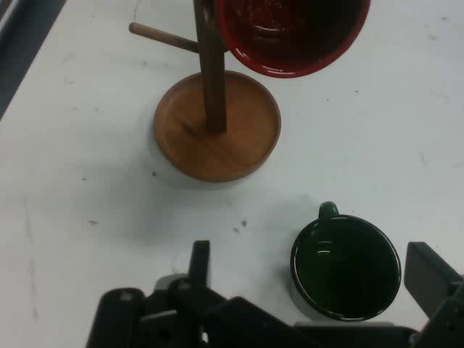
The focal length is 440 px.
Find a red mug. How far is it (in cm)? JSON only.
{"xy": [283, 39], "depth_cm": 36.3}
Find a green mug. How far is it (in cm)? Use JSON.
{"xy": [345, 264], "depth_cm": 42.2}
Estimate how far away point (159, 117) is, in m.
0.513
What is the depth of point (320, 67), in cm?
30.3
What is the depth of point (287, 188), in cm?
48.8
